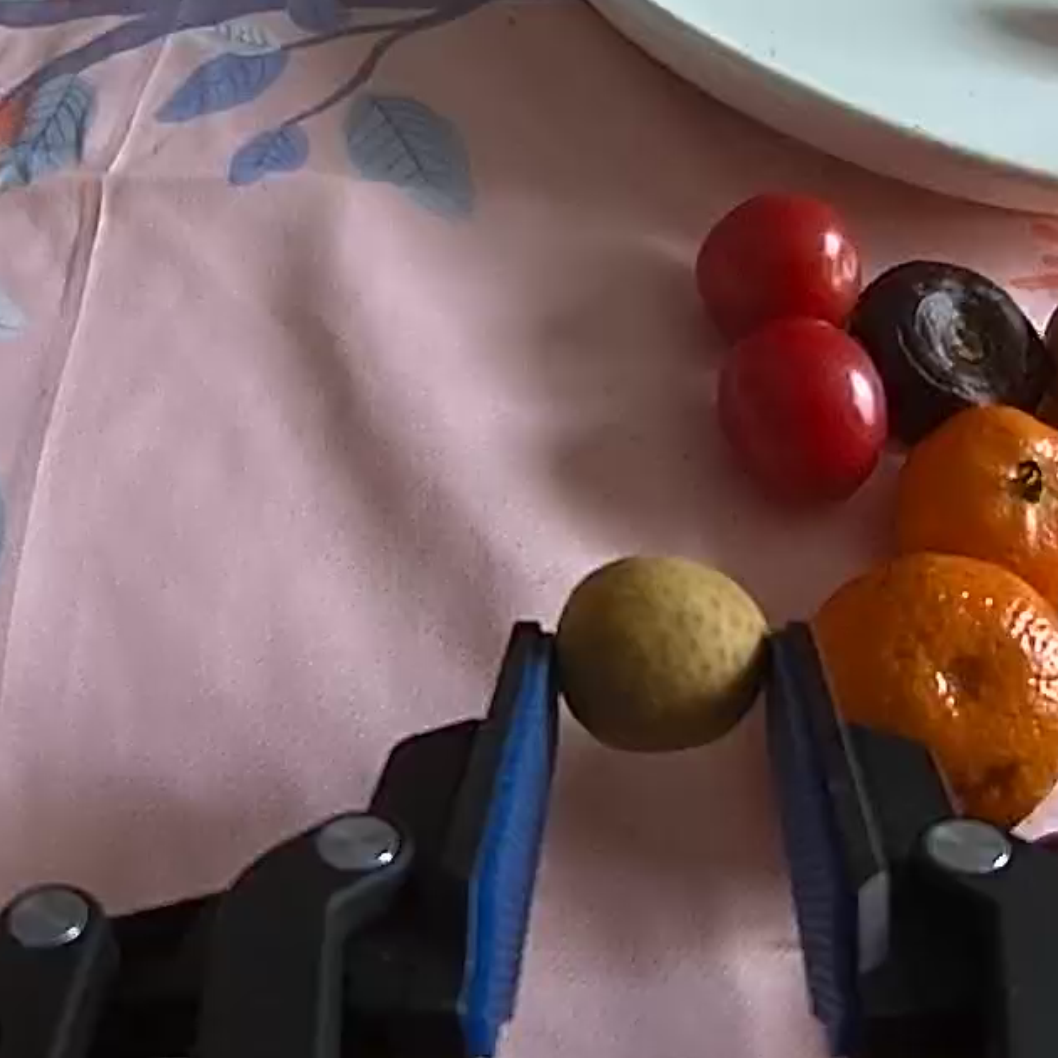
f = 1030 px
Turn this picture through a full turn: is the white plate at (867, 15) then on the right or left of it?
Right.
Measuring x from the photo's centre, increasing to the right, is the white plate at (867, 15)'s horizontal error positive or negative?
Positive.
